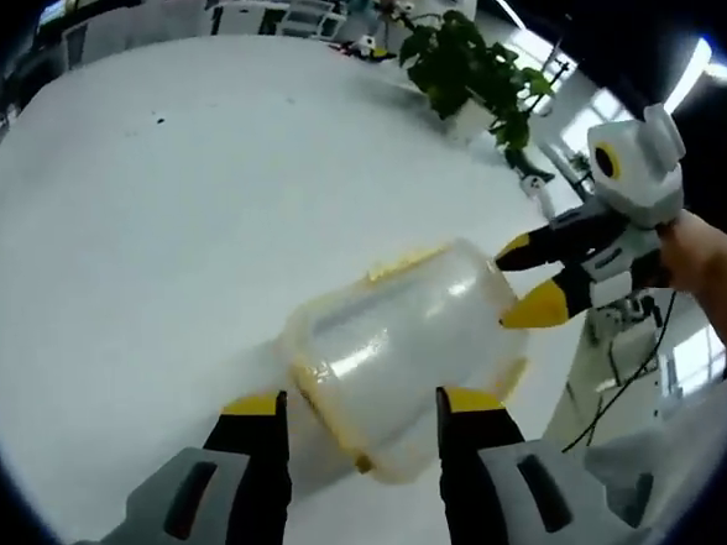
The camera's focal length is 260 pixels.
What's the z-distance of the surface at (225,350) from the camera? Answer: roughly 0.161 meters
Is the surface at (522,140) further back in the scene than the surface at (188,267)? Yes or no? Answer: yes
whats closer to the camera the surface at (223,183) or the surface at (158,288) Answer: the surface at (158,288)
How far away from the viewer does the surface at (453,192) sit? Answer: roughly 0.388 meters
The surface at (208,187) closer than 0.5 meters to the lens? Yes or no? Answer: yes
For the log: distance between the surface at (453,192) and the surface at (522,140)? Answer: roughly 0.267 meters
